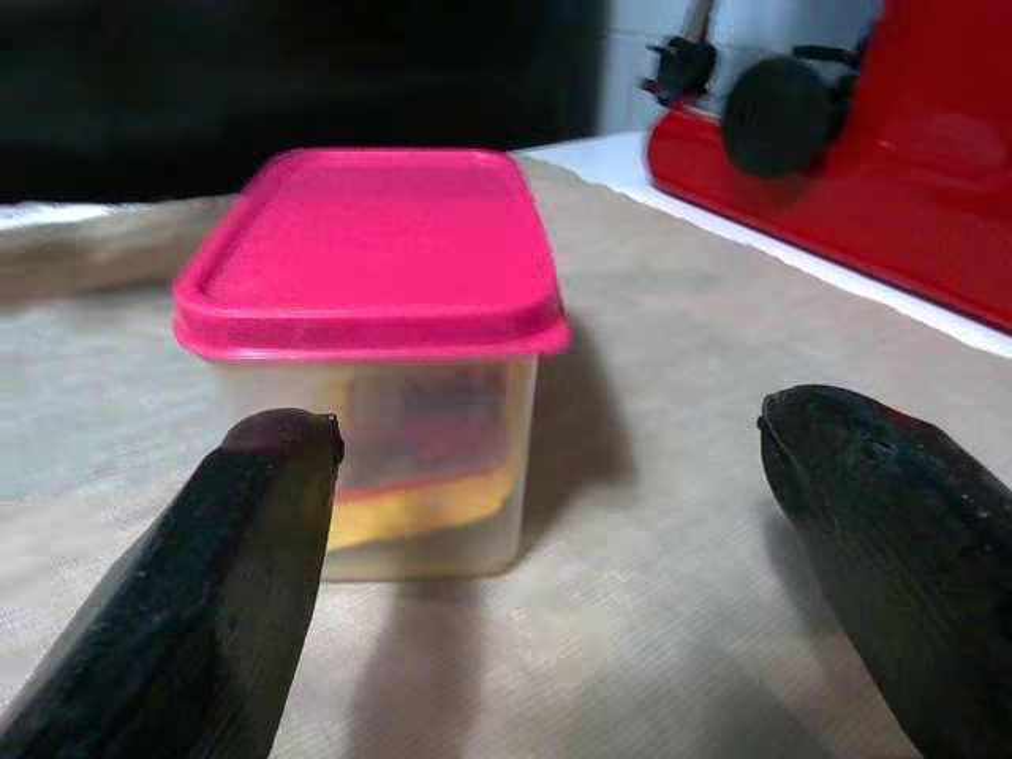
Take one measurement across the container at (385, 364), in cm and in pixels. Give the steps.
Real span ≈ 5.7 cm
Endpoints: (211, 364), (536, 364)
Span in the image = 536 − 211 = 325 px
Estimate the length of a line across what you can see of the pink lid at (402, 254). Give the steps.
Real span ≈ 7.0 cm
Endpoints: (196, 254), (551, 254)
Span in the image = 551 − 196 = 355 px
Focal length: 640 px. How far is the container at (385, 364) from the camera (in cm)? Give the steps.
Depth = focal length × real span ÷ span in the image = 640 × 5.7 ÷ 325 = 11.2 cm
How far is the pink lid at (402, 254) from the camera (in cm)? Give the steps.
Depth = focal length × real span ÷ span in the image = 640 × 7.0 ÷ 355 = 12.6 cm
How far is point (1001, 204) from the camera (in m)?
0.216
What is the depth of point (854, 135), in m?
0.254
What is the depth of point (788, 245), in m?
0.293
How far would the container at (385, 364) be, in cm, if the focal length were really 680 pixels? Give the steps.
Depth = focal length × real span ÷ span in the image = 680 × 5.7 ÷ 325 = 11.9 cm
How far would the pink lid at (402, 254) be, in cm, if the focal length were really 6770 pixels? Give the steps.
Depth = focal length × real span ÷ span in the image = 6770 × 7.0 ÷ 355 = 133.5 cm
